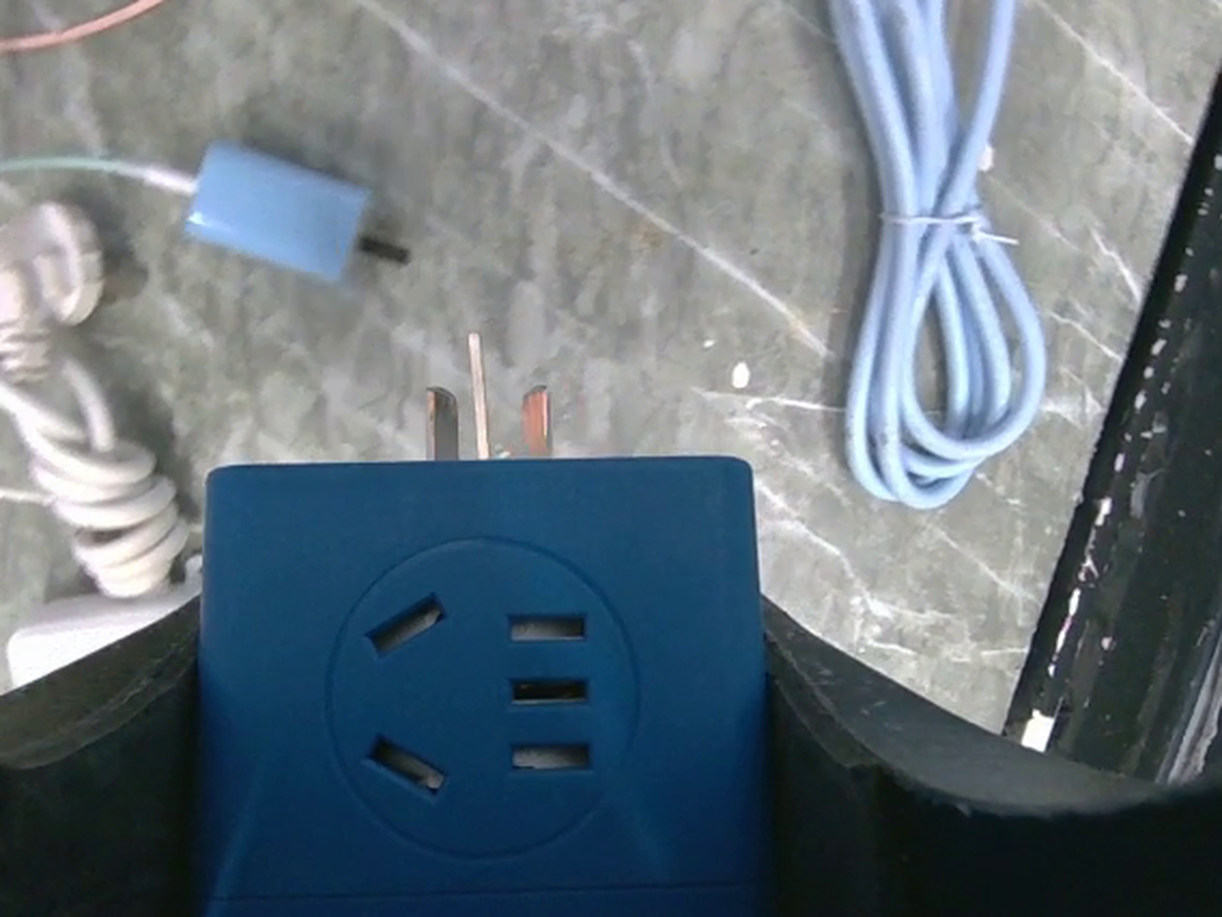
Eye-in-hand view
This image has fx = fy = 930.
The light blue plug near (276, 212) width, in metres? 0.026
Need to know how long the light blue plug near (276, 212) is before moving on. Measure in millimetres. 43
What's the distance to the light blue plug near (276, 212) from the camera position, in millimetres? 243
